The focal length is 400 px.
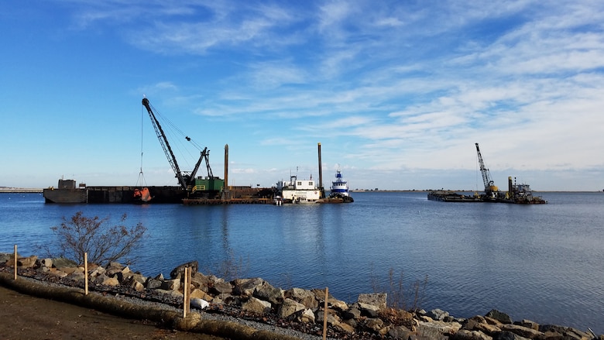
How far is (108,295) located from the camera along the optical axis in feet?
41.0

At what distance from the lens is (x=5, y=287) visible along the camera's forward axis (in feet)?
45.3

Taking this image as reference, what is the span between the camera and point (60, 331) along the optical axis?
962cm

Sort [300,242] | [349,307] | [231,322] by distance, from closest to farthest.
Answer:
1. [231,322]
2. [349,307]
3. [300,242]

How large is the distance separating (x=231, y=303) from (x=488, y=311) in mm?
11247

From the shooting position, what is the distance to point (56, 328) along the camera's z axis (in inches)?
387

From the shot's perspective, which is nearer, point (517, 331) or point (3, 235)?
point (517, 331)

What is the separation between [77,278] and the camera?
1542cm

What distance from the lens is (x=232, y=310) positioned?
11.9 m

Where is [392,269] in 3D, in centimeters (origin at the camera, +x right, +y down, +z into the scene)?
(553, 613, 2427)

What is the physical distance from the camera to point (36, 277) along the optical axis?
1491cm

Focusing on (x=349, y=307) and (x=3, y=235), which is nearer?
(x=349, y=307)

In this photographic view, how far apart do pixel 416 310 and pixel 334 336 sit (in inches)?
285

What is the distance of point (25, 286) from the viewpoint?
1317cm

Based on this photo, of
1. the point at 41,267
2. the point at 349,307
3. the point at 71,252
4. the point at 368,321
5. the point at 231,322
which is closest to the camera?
the point at 231,322

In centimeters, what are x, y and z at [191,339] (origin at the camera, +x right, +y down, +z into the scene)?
(-258, 396, 924)

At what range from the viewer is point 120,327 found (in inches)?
396

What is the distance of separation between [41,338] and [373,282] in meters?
15.6

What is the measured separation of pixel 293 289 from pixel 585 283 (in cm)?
1744

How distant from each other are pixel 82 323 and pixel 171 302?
249 cm

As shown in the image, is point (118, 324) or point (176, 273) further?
point (176, 273)

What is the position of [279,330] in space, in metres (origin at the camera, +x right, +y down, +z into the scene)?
(-0.55, 4.02, 9.92)

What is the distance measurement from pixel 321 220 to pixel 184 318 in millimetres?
55797
